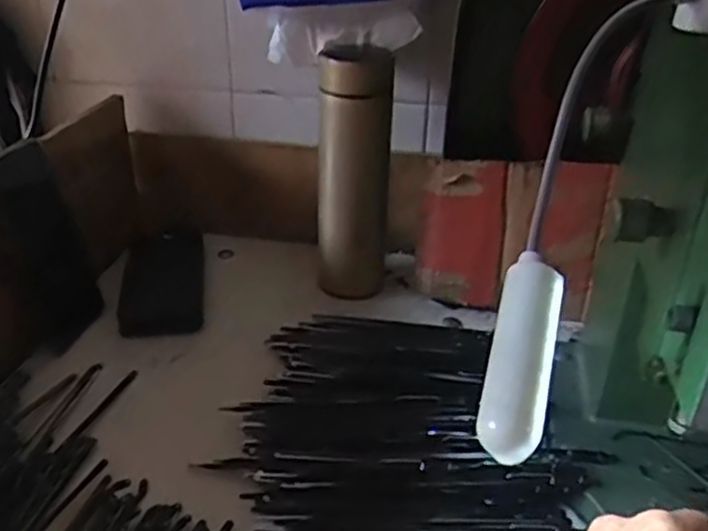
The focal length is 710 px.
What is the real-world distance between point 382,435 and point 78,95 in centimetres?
51.4

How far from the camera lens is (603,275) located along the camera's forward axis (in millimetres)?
615

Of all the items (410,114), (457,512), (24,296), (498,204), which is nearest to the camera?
(457,512)

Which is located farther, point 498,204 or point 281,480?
point 498,204

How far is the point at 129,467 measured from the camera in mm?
479

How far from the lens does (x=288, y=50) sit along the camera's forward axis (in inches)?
24.81

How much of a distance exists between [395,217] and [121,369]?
1.023 feet

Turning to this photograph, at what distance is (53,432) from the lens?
19.91 inches

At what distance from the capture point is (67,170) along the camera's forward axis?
61.6 cm

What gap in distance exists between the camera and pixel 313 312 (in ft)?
2.126

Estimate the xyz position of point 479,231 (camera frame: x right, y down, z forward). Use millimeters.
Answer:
(108, -29, 621)

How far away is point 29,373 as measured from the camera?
1.835ft

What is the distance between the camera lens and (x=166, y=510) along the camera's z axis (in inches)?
17.65

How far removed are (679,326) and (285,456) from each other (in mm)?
264

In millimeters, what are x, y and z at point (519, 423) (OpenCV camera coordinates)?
(61, 59, 268)

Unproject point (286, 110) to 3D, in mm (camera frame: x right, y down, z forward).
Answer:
(-70, -160, 735)

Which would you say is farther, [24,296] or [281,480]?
[24,296]

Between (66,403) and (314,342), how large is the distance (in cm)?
20.0

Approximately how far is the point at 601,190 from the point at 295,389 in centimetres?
30.1

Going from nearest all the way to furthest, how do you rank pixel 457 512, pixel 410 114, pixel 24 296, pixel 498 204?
pixel 457 512, pixel 24 296, pixel 498 204, pixel 410 114

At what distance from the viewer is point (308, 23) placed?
61.6 centimetres

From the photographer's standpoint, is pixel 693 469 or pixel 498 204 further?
pixel 498 204

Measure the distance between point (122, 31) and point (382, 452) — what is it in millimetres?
508
